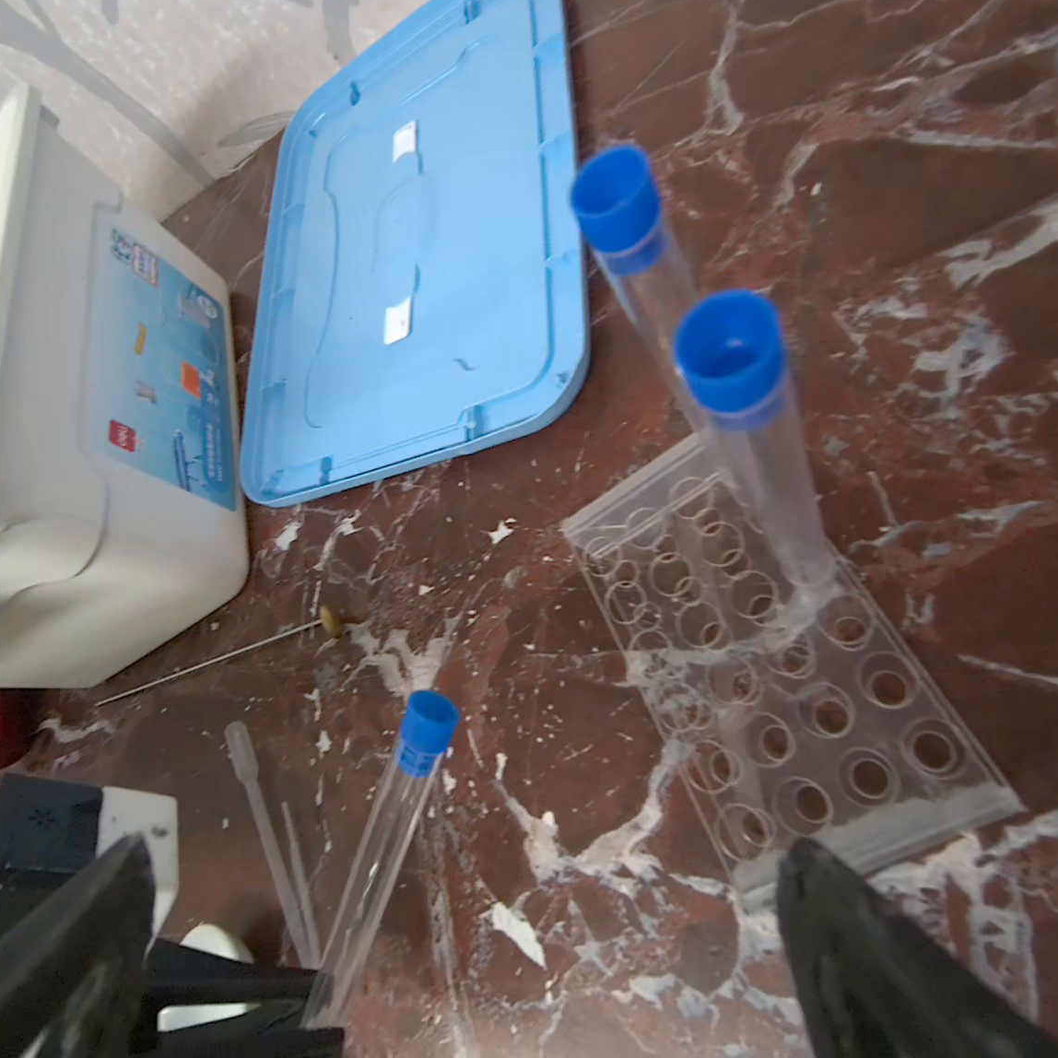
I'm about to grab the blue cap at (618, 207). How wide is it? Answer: Around 0.015 m across.
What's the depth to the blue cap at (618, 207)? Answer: Its depth is about 0.114 m.
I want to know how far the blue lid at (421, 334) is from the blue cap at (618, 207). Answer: It comes to 0.267 m.
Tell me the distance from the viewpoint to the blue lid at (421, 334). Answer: 0.371 m.
